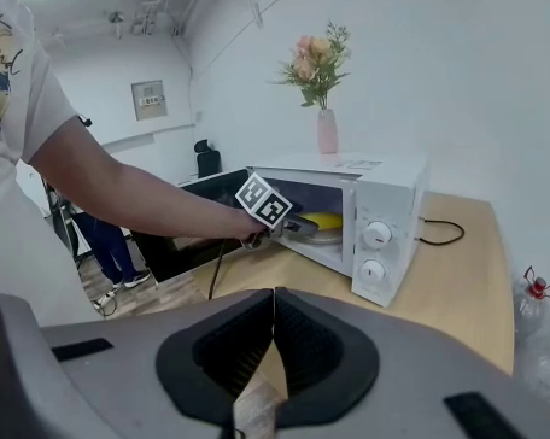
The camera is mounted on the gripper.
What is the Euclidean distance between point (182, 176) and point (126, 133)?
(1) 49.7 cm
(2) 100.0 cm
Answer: (2)
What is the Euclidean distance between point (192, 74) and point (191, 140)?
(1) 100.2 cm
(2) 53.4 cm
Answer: (1)
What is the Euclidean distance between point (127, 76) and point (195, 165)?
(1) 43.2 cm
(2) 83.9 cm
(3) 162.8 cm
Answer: (3)
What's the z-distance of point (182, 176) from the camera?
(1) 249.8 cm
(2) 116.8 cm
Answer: (1)
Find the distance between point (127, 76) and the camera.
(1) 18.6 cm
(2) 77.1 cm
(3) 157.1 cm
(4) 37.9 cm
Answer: (3)
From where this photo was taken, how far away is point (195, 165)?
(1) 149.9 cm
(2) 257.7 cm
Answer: (2)
